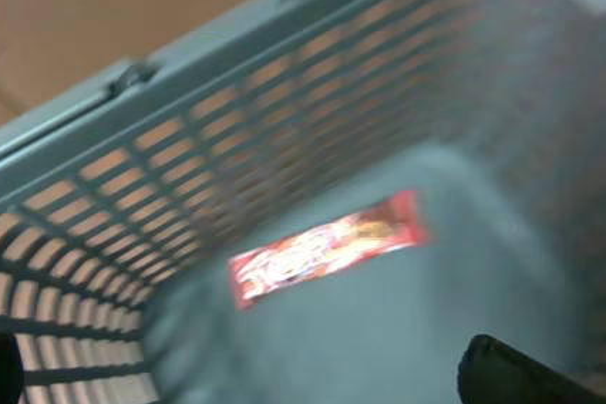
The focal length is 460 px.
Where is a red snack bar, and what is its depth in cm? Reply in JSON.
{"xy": [381, 229], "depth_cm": 42.0}
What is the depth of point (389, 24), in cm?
27.9
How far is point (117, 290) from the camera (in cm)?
39.2
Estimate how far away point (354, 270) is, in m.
0.414
